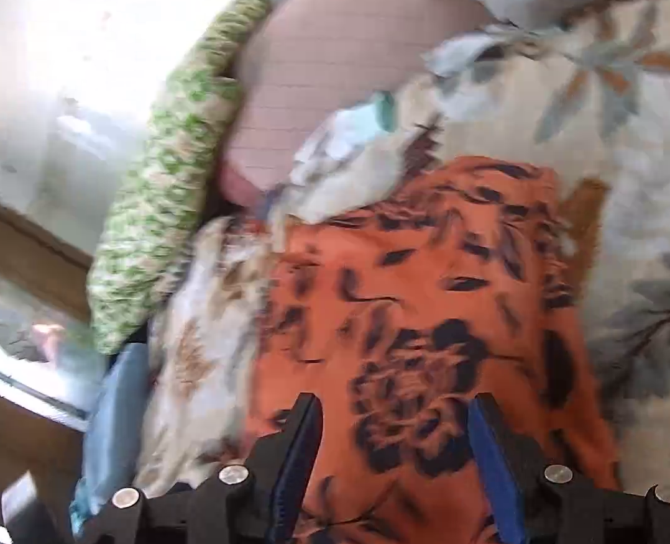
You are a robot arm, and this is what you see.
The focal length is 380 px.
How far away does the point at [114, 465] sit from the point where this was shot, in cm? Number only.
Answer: 52.2
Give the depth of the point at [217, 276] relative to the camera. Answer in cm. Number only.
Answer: 59.5
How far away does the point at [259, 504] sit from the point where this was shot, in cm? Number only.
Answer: 6.9
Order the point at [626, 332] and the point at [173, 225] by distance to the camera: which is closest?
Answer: point at [626, 332]
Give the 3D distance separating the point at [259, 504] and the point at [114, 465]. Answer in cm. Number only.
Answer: 65.2
